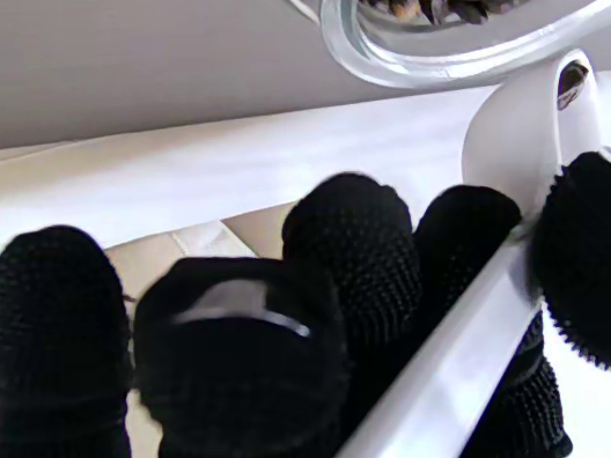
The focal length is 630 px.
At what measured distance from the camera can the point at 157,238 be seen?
0.383 meters

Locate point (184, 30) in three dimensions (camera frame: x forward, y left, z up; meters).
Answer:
(0.339, 0.062, 0.103)

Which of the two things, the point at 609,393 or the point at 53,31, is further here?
the point at 609,393

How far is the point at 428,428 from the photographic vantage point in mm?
69

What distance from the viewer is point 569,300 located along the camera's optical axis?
80 millimetres

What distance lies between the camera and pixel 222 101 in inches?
16.51

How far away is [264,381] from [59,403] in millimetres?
43

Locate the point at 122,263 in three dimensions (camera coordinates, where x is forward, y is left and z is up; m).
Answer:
(0.366, 0.104, -0.020)

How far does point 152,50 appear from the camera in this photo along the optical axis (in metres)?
0.345

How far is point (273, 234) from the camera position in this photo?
1.345 ft

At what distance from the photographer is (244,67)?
393 mm

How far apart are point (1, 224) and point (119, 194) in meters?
0.065

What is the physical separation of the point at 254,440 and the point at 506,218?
0.180 ft

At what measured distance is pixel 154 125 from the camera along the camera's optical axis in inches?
16.42

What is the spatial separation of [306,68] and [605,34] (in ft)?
0.894

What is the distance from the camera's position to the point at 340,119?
18.50 inches

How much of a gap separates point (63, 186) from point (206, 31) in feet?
0.393

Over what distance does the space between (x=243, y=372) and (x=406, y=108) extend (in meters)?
0.449

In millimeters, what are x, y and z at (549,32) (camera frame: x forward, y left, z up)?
(155, -60, 48)
